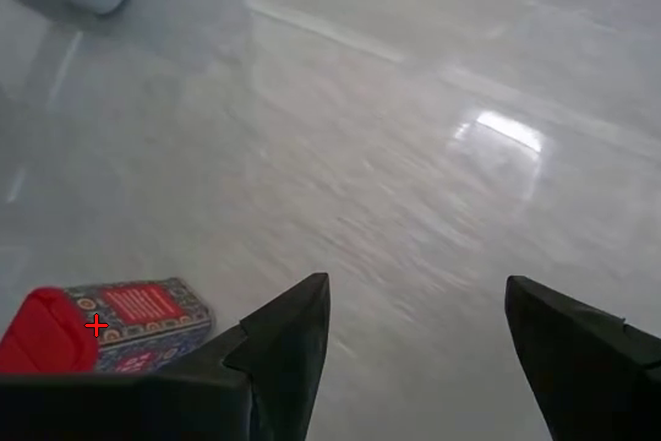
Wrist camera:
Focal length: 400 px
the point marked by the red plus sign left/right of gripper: Left.
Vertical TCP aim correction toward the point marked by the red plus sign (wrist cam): Down.
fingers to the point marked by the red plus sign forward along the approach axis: 6 cm.
